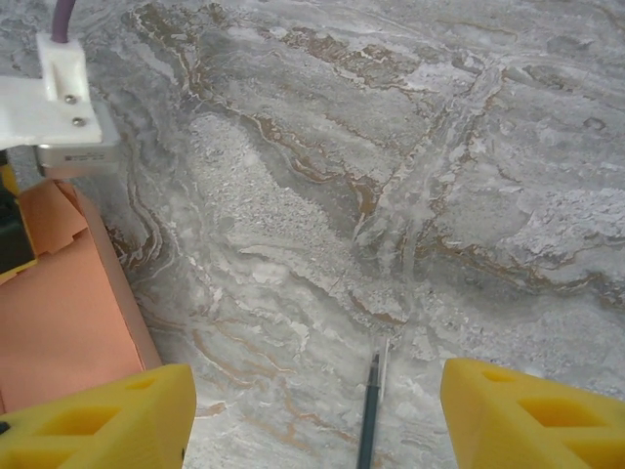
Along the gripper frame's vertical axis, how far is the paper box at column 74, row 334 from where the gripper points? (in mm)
down 95 mm
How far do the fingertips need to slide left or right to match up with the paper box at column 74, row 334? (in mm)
left 160 mm
